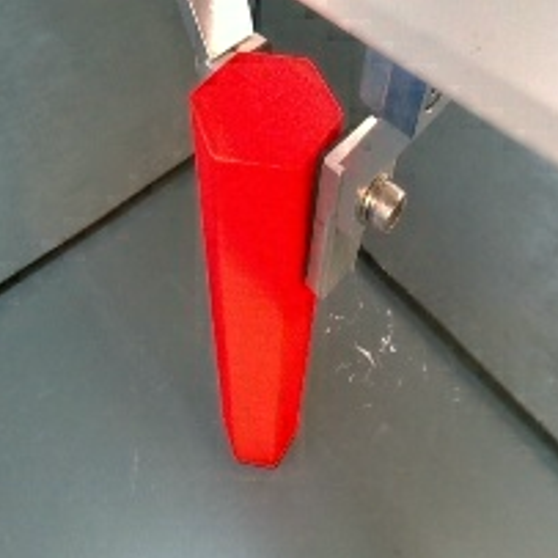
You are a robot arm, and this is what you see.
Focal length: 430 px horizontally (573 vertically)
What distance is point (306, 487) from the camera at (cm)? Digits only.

22.0

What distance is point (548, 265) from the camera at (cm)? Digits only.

23.5

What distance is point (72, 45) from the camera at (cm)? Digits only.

28.6

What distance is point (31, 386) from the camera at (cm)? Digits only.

24.1

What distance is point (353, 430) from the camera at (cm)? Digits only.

23.7

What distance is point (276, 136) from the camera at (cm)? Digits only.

11.3

